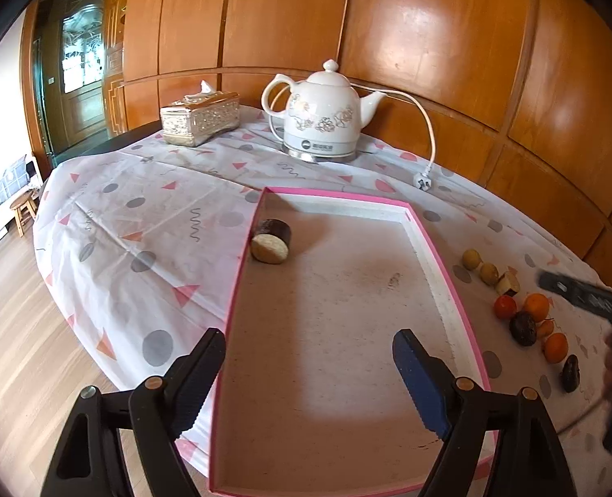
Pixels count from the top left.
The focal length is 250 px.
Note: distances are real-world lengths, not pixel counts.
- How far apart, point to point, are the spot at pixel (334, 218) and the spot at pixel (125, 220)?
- Around 27.1 centimetres, point to point.
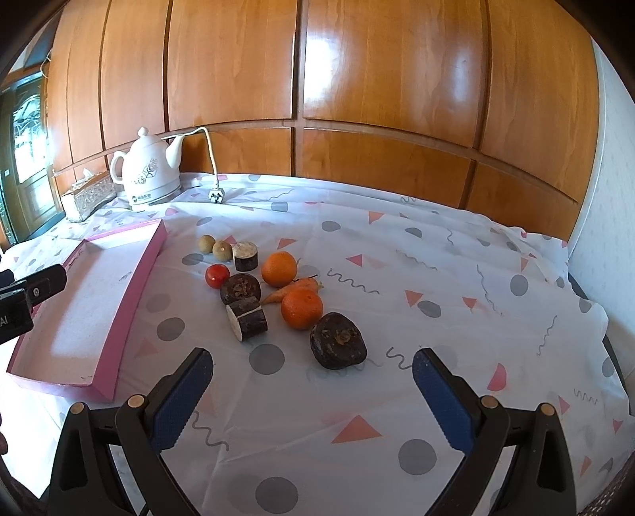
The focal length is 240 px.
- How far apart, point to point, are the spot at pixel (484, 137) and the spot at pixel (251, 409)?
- Around 58.0 centimetres, point to point.
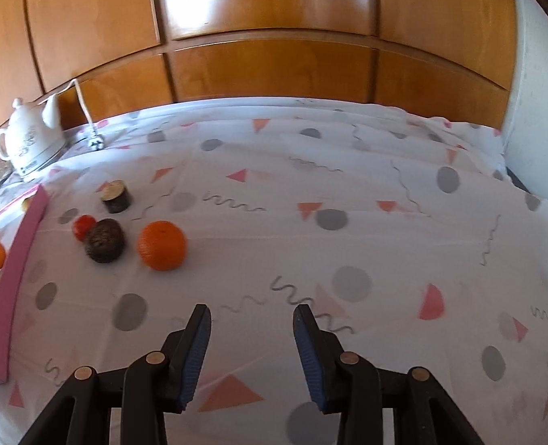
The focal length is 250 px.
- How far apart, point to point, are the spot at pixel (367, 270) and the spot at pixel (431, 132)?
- Around 35.1 centimetres, point to point.
